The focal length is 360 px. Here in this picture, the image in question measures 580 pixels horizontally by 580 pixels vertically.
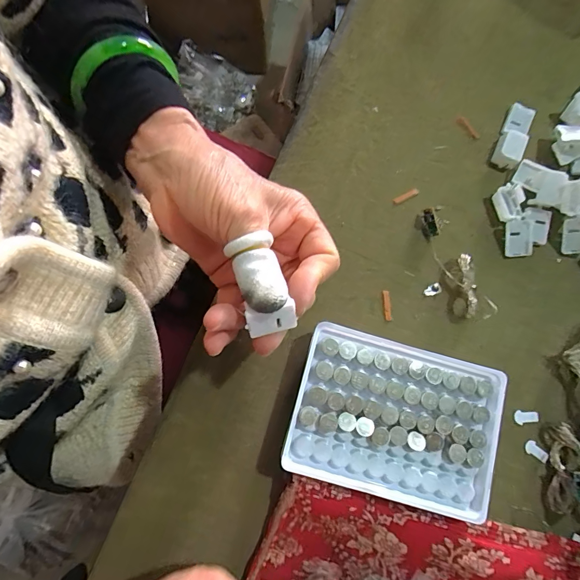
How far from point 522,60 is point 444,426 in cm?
31.7

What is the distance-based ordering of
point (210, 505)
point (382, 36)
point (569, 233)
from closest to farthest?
point (210, 505)
point (569, 233)
point (382, 36)

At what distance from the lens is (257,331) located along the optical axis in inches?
7.59

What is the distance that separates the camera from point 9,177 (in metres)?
0.15

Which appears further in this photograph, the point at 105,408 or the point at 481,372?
the point at 105,408

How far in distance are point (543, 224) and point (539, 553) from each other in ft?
0.76

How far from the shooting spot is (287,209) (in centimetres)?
20.9

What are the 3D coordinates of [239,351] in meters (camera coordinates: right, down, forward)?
(-0.036, 0.044, 0.256)

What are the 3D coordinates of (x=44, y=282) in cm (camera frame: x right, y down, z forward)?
(-12.5, -0.4, 18.2)

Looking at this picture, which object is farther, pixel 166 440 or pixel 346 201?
pixel 346 201

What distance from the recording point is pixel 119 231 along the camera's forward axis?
27.0cm

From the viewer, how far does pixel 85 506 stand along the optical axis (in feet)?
2.47

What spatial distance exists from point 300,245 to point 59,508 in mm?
859

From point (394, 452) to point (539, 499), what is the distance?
0.400 ft

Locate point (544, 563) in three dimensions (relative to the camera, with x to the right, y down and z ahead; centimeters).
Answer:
(16.8, 18.0, 23.6)

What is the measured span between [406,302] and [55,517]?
85.6 centimetres

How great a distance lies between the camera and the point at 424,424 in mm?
226

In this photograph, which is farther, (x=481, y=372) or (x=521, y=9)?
(x=521, y=9)

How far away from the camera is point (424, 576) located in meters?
0.23

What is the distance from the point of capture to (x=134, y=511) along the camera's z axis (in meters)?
0.24

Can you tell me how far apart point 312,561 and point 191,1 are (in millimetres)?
1148

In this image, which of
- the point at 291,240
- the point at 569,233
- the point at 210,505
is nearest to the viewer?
the point at 291,240

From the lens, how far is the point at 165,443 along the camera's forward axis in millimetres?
243
